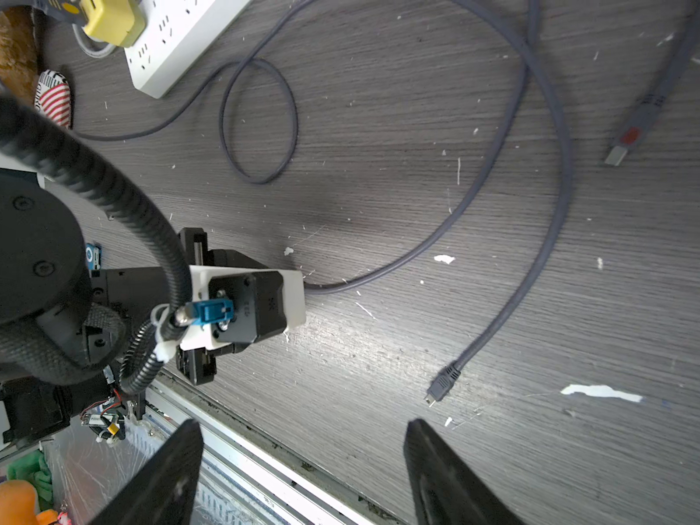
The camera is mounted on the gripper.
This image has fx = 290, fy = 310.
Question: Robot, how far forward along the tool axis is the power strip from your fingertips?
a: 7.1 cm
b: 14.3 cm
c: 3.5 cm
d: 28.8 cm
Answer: d

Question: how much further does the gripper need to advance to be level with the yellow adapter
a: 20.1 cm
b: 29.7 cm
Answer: b

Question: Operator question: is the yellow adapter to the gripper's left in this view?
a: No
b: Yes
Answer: b

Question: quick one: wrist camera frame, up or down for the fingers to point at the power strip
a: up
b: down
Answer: a

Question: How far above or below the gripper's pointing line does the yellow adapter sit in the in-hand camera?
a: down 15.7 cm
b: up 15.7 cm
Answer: b

